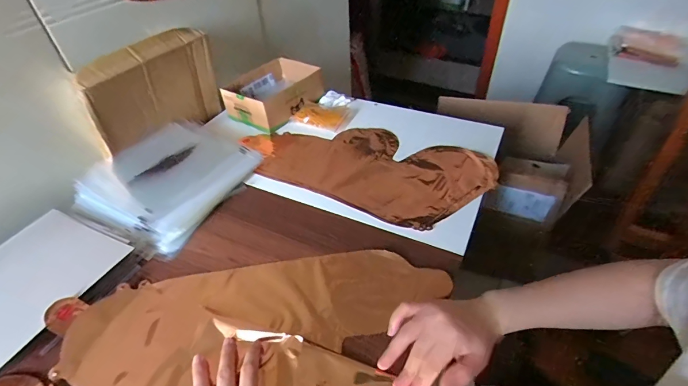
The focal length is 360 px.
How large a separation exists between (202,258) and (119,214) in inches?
6.47

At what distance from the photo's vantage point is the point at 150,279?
0.484 m

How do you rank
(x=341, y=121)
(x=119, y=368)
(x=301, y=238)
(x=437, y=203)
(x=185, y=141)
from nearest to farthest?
(x=119, y=368) < (x=301, y=238) < (x=437, y=203) < (x=185, y=141) < (x=341, y=121)

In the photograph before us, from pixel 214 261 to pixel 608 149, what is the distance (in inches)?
36.86

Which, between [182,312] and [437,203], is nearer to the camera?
[182,312]

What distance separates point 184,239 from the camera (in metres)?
0.522

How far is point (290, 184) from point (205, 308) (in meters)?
0.243

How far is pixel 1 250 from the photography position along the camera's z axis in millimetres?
501

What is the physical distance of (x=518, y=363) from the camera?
555 millimetres

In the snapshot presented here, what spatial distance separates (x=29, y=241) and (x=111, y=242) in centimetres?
12.2

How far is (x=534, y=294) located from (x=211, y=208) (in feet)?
1.508

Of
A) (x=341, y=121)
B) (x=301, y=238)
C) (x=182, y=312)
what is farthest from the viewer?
(x=341, y=121)

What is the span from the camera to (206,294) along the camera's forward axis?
1.503ft

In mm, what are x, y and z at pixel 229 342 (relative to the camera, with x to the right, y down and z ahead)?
(-129, 169, 406)

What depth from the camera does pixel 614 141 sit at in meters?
0.870

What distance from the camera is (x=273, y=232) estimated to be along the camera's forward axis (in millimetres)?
533

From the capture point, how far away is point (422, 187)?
60.0 cm

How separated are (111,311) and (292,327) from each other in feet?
0.745

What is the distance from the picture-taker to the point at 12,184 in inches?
24.24

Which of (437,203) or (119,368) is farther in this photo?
(437,203)

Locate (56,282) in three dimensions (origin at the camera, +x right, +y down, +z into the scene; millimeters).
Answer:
(-367, 115, 459)

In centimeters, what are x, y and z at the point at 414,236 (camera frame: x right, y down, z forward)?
(10.2, 6.3, 52.3)
